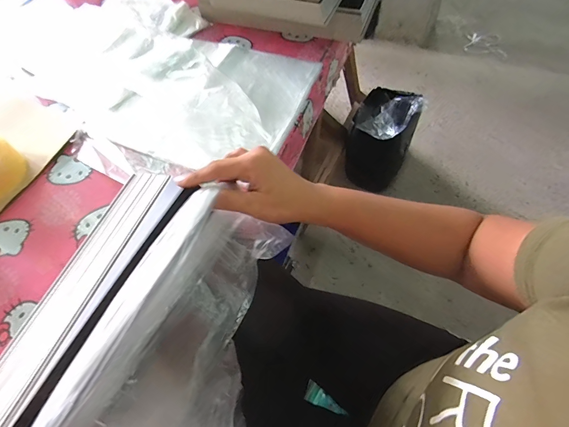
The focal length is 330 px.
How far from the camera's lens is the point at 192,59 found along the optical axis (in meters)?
0.642

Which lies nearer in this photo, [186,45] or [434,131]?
[186,45]

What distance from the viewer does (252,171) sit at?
0.290 meters

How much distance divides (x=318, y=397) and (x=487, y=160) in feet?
4.586

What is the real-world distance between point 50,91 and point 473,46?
216.8cm

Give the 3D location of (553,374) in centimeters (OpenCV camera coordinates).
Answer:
(16.5, 9.9, 20.1)

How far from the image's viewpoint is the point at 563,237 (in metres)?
0.260

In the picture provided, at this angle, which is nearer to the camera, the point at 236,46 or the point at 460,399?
the point at 460,399

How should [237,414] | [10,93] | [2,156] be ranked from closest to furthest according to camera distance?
[237,414], [2,156], [10,93]

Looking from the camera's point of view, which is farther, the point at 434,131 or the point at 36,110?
the point at 434,131

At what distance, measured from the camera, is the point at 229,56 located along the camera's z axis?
0.690m

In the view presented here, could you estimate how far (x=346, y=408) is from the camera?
0.552 m

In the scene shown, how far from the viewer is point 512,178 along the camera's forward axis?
4.914 feet

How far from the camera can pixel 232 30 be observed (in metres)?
0.730

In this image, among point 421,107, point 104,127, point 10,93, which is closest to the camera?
point 104,127

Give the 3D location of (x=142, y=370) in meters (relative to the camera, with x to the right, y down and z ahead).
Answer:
(-0.119, 0.132, 0.275)

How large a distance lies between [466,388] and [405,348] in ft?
1.133

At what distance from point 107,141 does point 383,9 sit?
68.69 inches

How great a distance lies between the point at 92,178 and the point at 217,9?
434mm

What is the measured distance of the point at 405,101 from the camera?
4.057ft

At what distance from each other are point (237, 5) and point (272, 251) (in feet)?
1.832

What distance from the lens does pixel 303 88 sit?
0.628m

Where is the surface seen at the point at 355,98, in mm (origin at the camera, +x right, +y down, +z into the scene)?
(315, -514, 1466)
